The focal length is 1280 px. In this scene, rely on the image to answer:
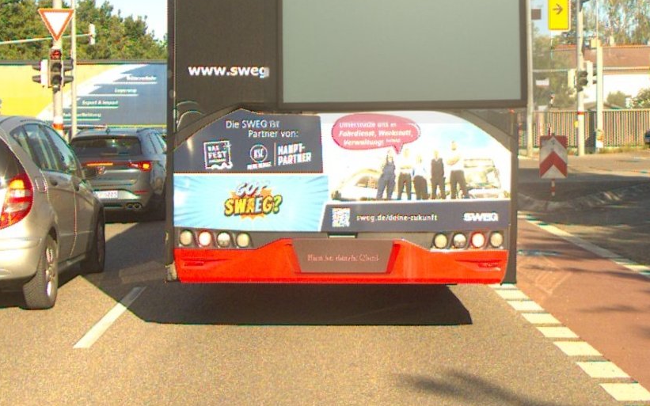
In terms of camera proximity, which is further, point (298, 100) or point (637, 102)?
point (637, 102)

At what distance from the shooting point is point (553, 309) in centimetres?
1077

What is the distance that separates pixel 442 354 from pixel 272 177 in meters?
1.67

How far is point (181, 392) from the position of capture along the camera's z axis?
293 inches

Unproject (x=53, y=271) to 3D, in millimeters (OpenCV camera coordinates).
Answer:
(-2269, 537, 10793)

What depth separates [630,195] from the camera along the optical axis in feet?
85.2

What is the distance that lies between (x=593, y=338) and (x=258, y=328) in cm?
245

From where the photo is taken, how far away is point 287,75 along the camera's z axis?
898 centimetres

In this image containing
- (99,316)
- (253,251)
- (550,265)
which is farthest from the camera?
(550,265)

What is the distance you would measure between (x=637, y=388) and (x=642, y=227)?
11928 mm

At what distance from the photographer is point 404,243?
9.10 m

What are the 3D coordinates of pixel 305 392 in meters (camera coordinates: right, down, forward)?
(-0.14, 1.26, 9.02)

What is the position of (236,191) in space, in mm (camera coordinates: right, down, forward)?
(-624, -80, 9074)

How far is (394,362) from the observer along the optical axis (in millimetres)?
8222

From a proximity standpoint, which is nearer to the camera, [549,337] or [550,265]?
[549,337]

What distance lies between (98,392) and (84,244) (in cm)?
517

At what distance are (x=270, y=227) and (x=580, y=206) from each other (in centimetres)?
1489

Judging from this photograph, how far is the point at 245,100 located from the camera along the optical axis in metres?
9.05

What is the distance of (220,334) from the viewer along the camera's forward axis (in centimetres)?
945

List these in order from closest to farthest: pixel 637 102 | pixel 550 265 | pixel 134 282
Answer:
1. pixel 134 282
2. pixel 550 265
3. pixel 637 102

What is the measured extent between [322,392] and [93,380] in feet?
5.97

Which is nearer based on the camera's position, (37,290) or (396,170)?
(396,170)

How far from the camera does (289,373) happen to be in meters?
7.95
